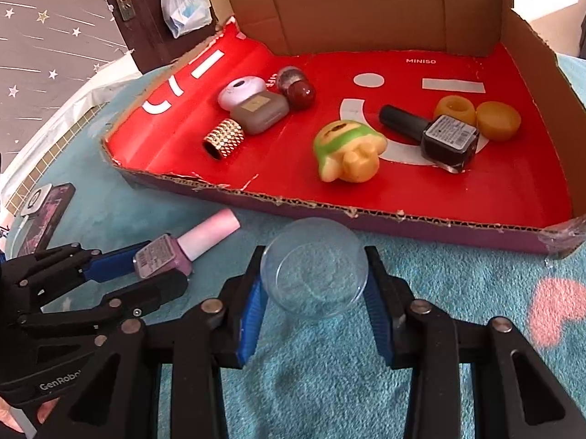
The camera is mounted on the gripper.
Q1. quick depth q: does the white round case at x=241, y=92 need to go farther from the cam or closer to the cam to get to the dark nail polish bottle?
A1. Closer

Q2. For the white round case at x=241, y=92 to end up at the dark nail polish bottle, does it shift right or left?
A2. Right

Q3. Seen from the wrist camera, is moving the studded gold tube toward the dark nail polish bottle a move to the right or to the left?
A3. Right

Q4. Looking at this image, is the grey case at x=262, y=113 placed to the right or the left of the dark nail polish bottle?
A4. Left

